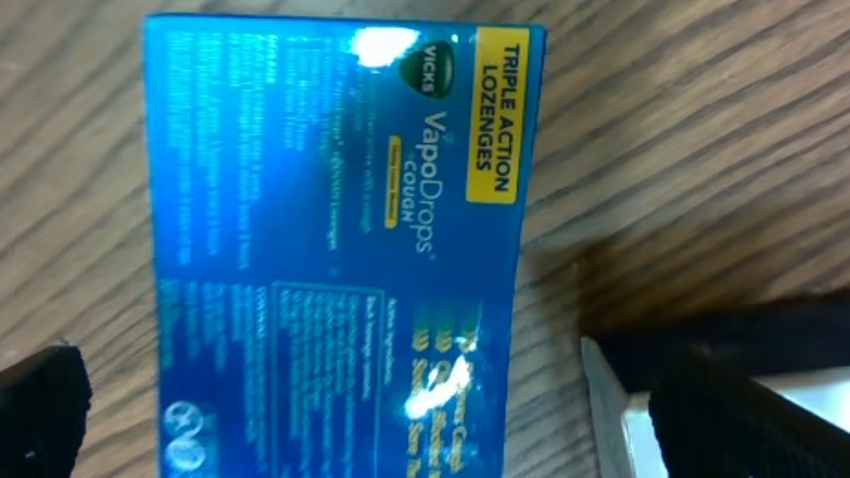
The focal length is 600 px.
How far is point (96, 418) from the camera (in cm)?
17.2
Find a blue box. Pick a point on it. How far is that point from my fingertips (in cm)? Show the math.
Where the fingertips would meet: at (359, 380), depth ≈ 9.5 cm
Blue box: at (339, 129), depth ≈ 12.1 cm
Ahead = object depth − fingertip depth = 12.1 − 9.5 = 2.6 cm
Right of the fingertips ≈ -0.4 cm
Down from the fingertips ≈ -4.2 cm
Distance = √(ahead² + right² + down²) = √(2.6² + (-0.4)² + (-4.2)²) = 5.0 cm
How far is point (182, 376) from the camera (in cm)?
13.5
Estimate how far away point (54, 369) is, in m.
0.087
